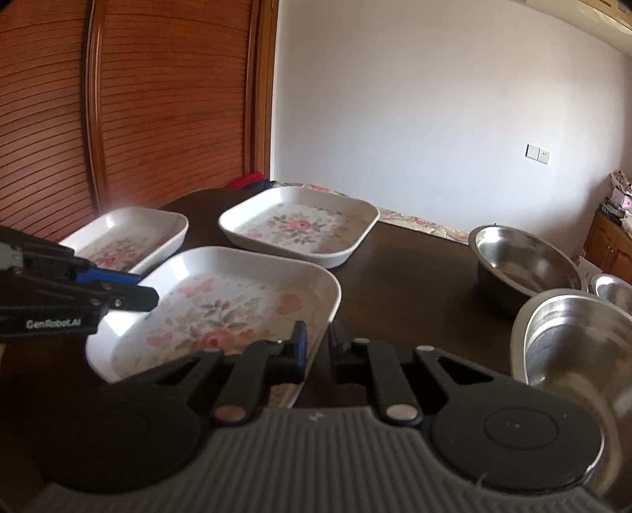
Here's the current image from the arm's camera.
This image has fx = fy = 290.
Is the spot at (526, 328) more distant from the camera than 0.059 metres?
Yep.

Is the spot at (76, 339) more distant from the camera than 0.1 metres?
Yep.

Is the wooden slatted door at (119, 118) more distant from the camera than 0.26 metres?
Yep.

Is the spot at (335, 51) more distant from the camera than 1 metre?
Yep.

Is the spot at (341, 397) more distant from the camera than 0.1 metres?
Yep.

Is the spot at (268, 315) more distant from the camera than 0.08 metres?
Yep.

